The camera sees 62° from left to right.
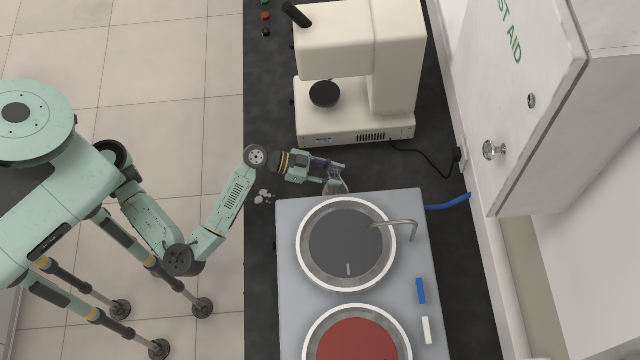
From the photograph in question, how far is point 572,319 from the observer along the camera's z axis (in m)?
1.016

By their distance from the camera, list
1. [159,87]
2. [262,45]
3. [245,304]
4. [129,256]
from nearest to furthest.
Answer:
[245,304]
[262,45]
[129,256]
[159,87]

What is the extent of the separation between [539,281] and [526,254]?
82 mm

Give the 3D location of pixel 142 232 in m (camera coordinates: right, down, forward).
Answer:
(-0.517, 0.153, 1.554)

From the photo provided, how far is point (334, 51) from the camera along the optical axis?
140.9 centimetres

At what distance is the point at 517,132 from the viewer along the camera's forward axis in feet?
2.604

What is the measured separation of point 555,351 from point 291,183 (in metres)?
0.915

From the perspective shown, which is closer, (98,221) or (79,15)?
(98,221)

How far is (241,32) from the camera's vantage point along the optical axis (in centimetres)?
316.8

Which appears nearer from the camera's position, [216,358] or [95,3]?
[216,358]

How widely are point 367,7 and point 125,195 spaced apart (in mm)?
884

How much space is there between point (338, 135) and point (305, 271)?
498mm

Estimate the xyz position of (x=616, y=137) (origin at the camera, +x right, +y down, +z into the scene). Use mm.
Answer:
(423, -61, 760)

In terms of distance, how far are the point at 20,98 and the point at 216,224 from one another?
0.576m

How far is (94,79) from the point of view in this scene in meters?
3.071

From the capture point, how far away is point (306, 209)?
151.7 cm

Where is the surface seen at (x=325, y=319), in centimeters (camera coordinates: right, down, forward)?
(1.4, 35.4, 135.5)

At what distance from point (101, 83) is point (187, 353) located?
1638mm

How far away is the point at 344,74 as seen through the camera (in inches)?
58.97

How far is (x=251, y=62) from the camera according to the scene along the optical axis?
196.2 cm

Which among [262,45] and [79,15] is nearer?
[262,45]

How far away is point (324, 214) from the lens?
1.504 m

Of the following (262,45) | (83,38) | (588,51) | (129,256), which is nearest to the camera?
(588,51)
